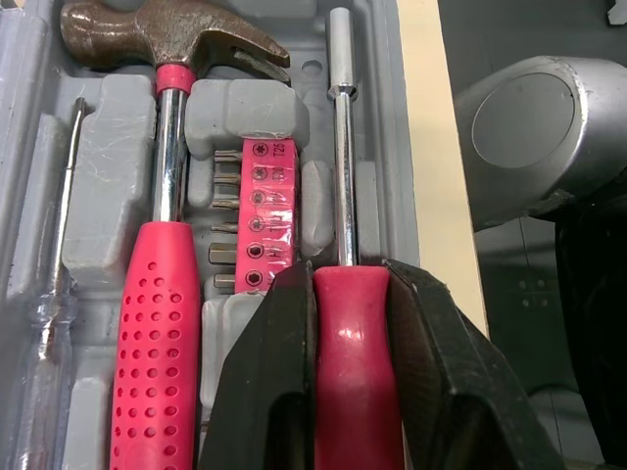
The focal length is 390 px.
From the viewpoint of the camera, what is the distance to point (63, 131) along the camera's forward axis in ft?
0.374

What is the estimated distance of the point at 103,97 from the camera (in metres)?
0.116

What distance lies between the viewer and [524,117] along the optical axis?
0.698 feet

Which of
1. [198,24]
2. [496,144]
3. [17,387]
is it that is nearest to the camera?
[17,387]

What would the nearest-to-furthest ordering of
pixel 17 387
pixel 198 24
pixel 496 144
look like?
pixel 17 387, pixel 198 24, pixel 496 144

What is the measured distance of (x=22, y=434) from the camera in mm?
96

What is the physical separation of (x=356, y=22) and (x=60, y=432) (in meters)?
0.150

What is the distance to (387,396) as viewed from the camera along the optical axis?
0.078 metres

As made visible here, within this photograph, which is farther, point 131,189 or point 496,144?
point 496,144

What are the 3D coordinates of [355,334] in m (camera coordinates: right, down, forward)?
(0.009, 0.021, 0.082)

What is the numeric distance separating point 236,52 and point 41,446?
0.125 metres

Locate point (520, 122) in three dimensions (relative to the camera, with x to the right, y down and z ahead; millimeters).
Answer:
(115, -64, 214)

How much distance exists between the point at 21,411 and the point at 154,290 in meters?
0.044

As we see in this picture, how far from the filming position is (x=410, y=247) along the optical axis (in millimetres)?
107

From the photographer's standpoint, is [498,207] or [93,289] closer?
[93,289]

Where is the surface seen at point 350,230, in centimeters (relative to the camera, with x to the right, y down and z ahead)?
(1.0, -0.2, 10.6)

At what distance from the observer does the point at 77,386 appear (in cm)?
10.1

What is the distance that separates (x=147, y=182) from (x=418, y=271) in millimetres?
80

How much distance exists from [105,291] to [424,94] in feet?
0.407

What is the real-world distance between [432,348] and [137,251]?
0.080 meters

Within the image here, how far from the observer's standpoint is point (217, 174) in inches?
4.61

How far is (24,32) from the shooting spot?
11.6 centimetres
